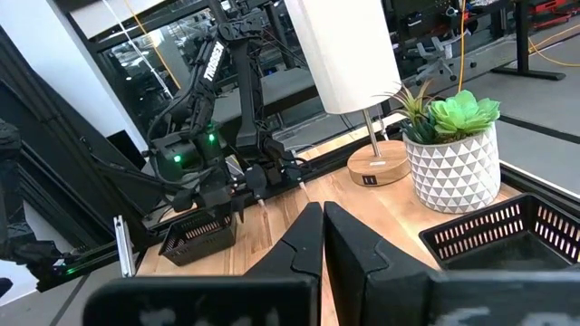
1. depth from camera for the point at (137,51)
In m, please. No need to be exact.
3.42 m
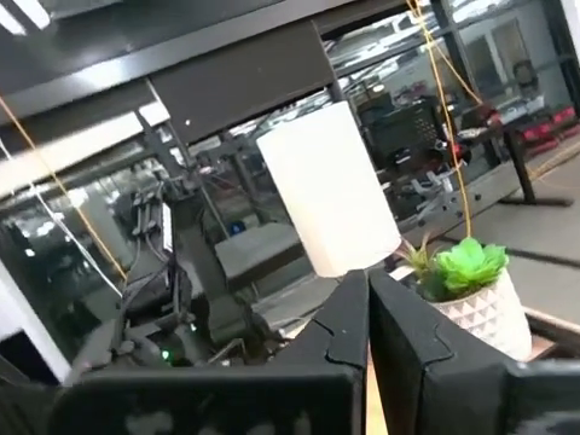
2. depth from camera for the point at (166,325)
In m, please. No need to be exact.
0.46 m
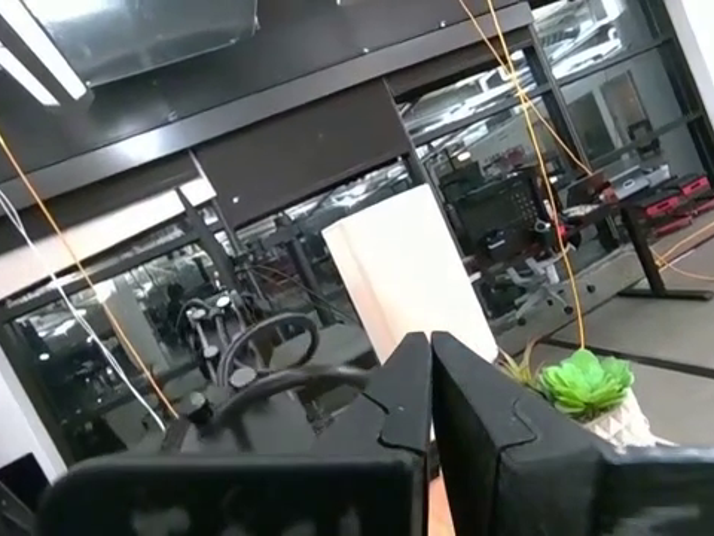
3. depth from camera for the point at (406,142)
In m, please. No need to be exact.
3.86 m
